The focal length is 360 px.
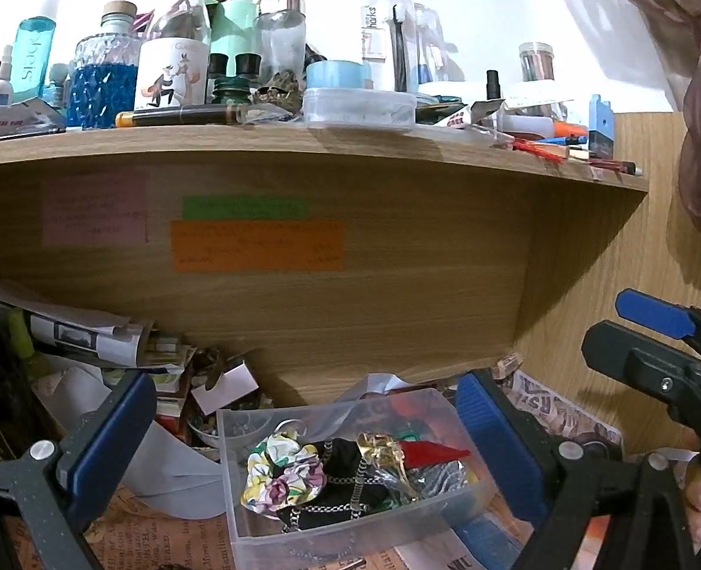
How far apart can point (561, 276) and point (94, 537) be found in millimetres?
655

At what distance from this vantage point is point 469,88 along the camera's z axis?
308 millimetres

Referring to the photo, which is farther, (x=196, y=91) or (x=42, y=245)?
(x=42, y=245)

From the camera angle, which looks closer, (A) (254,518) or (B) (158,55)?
(B) (158,55)

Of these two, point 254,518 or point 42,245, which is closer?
point 254,518

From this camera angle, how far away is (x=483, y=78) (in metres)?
0.463

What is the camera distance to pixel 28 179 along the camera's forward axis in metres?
0.297

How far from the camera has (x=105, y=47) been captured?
0.172 metres

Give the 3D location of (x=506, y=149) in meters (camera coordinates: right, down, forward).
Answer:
(0.119, -0.098, 0.240)

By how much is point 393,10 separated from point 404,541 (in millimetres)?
557

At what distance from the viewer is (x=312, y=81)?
0.610 feet

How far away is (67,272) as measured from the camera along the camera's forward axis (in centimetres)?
34.9

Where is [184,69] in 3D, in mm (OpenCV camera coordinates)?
(-104, -140, 187)

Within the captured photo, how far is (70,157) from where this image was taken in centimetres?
16.0

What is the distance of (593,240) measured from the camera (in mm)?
412

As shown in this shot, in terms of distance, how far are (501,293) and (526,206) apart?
0.470ft

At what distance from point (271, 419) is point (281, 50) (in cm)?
36.1

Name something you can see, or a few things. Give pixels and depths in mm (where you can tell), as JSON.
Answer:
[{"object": "crowded wooden shelf", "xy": [248, 148], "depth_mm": 188}, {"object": "clear plastic bin", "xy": [248, 538]}, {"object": "floral scrunchie", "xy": [287, 470], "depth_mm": 267}, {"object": "chain", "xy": [358, 490]}]
